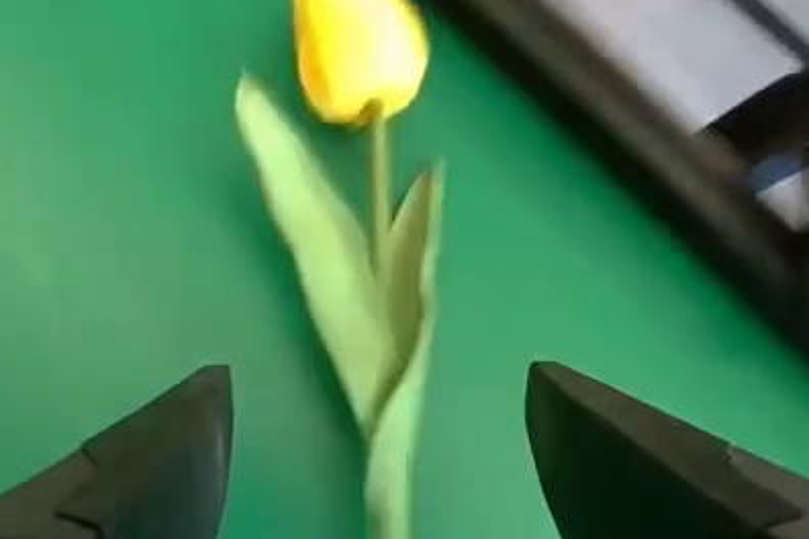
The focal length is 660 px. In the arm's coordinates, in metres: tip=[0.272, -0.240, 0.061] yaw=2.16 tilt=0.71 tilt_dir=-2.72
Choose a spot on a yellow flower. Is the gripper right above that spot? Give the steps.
Yellow flower: pixel (362, 41)
Where the gripper would land: (320, 444)
Error right in the image: about 0.006 m
Error up in the image: about 0.098 m
Image right, in the arm's axes = (cos(yaw), sin(yaw)) = (cos(2.16), sin(2.16)) = (-0.556, 0.831)
Image up, in the arm's axes = (-sin(yaw), cos(yaw)) = (-0.831, -0.556)
Move = error right * image right + error up * image up = 0.006 * (-0.556, 0.831) + 0.098 * (-0.831, -0.556) = (-0.085, -0.050) m
Target = tip + move = (0.272, -0.240) + (-0.085, -0.050) = (0.187, -0.290) m
Length of the move = sqrt((-0.085)^2 + (-0.050)^2) = 0.099 m
Lined up (within 0.02 m)? 0.099 >= 0.02, so no
